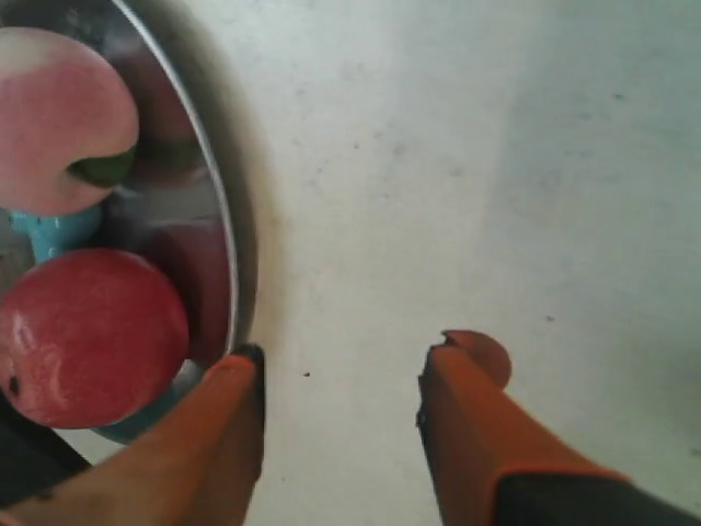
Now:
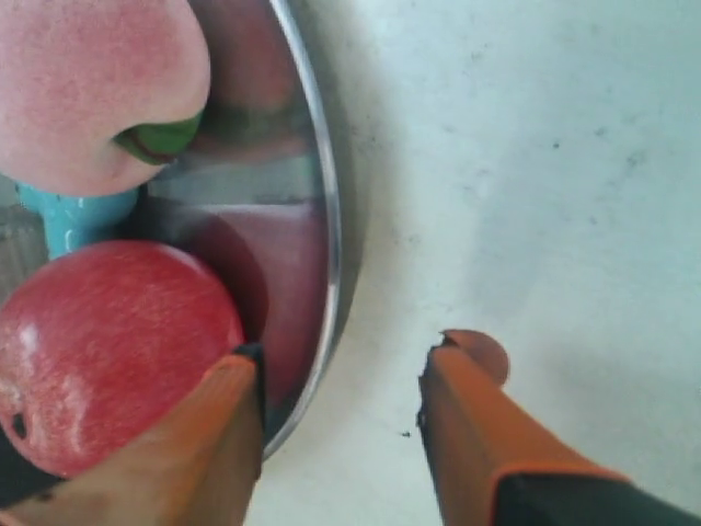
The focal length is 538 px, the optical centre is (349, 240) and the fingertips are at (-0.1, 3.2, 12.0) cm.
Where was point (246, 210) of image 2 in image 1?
[180, 223]
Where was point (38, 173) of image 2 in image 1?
[15, 199]
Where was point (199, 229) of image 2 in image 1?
[149, 240]
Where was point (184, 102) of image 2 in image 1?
[115, 141]
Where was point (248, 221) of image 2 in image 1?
[181, 232]
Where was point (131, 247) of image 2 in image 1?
[98, 255]
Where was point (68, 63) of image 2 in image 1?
[24, 119]
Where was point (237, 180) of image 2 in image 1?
[171, 201]
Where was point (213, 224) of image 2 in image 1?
[158, 235]
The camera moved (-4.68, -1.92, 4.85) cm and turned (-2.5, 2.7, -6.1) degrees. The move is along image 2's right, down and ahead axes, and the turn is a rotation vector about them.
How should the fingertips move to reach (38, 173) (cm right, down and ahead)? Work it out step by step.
Same point in image 1: (15, 199)
Lens distortion: small
Corrected for the turn = (15, 199) rotated by (2.5, -2.7, 6.1) degrees = (-15, 136)
Parallax in x = -15 - 38 = -53 px
Pixels from centre = -15 - 349 = -364 px
Depth = (focal length * move right - pixels from centre * move ahead) / parallax = (538 * (-4.68) - (-364) * 4.85) / (-53) = (-2517.84 - (-1765.4)) / (-53) = -752.44 / (-53) = 14.2 cm
Right of the camera = (x - centre x) * depth / focal length = (38 - 349) * 14.2 / 538 = -8.2 cm
Down from the camera = (y - centre y) * depth / focal length = (173 - 240) * 14.2 / 538 = -1.8 cm
From the fingertips = (right, down, depth) - fingertips = (-8.2, -1.8, 14.2) - (-0.1, 3.2, 12.0) = (-8.1, -5.0, 2.2) cm
Is that point where the fingertips would close? no
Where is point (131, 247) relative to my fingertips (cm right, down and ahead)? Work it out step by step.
Same point in image 1: (98, 255)
Lens distortion: small
Corrected for the turn = (98, 255) rotated by (2.5, -2.7, 6.1) degrees = (67, 203)
Parallax in x = 67 - 131 = -64 px
Pixels from centre = 67 - 349 = -282 px
Depth = (focal length * move right - pixels from centre * move ahead) / parallax = (538 * (-4.68) - (-282) * 4.85) / (-64) = (-2517.84 - (-1367.7)) / (-64) = -1150.14 / (-64) = 18.0 cm
Right of the camera = (x - centre x) * depth / focal length = (131 - 349) * 18.0 / 538 = -7.3 cm
Down from the camera = (y - centre y) * depth / focal length = (247 - 240) * 18.0 / 538 = 0.2 cm
From the fingertips = (right, down, depth) - fingertips = (-7.3, 0.2, 18.0) - (-0.1, 3.2, 12.0) = (-7.2, -3.0, 6.0) cm
Is that point where the fingertips would close? no
